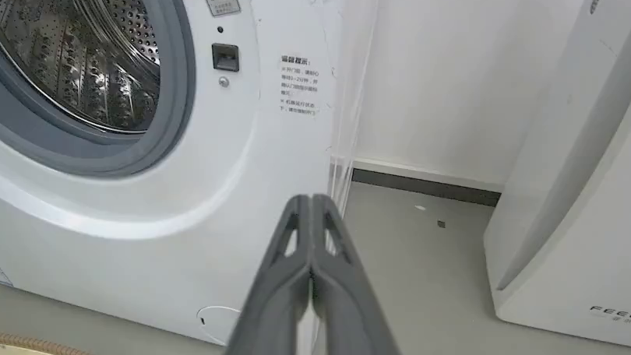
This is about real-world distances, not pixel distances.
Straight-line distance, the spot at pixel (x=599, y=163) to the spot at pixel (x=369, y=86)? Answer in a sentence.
The Euclidean distance from the spot at pixel (x=599, y=163) to the spot at pixel (x=369, y=86) measures 18.3 inches.
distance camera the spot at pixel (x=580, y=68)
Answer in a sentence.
Measured from the camera, the spot at pixel (x=580, y=68) is 19.9 inches away.
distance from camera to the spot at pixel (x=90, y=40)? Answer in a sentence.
Looking through the camera, the spot at pixel (x=90, y=40) is about 24.7 inches away.
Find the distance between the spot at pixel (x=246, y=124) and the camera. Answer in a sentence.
The estimated depth of the spot at pixel (x=246, y=124) from the camera is 14.1 inches.
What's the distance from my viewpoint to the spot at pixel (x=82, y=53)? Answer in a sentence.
The camera's distance to the spot at pixel (x=82, y=53) comes out to 25.0 inches.
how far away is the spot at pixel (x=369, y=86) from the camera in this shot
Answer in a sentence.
The distance between the lens and the spot at pixel (x=369, y=86) is 32.9 inches.
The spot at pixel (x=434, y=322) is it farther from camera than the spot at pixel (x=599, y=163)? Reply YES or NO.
YES.
